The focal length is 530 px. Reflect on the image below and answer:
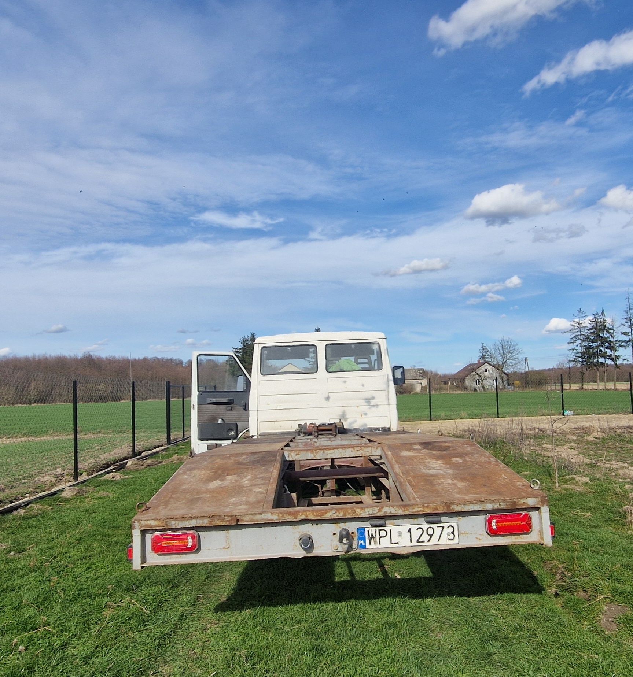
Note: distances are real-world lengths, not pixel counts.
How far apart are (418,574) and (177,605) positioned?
1919 mm

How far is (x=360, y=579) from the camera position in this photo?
4.32m

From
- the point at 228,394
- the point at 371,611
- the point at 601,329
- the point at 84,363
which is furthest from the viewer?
the point at 601,329

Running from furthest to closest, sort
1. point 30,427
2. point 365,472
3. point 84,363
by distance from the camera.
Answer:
point 84,363 > point 30,427 > point 365,472

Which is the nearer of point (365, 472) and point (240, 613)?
point (240, 613)

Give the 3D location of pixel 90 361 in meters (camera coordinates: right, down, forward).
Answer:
(-18.43, 1.84, 43.53)

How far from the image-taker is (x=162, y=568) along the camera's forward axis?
4625mm

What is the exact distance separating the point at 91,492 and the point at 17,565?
3.28 meters

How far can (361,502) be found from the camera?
4.80 meters

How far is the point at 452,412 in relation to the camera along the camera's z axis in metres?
27.4

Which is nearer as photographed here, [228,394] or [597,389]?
[228,394]

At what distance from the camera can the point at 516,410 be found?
93.6ft

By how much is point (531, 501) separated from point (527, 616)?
98 cm

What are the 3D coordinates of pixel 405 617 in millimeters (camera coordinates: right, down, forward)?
(593, 1862, 3553)

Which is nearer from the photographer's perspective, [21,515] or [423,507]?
[423,507]

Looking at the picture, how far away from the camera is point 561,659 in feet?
9.78

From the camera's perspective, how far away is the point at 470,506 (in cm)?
309

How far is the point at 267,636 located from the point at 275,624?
0.18 meters

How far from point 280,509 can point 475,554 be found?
8.84 ft

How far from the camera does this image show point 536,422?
61.9ft

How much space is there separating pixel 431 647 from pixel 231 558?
130 cm

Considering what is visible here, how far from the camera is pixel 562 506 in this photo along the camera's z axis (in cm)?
633

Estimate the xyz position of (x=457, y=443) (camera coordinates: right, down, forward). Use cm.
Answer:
(112, 83, 421)
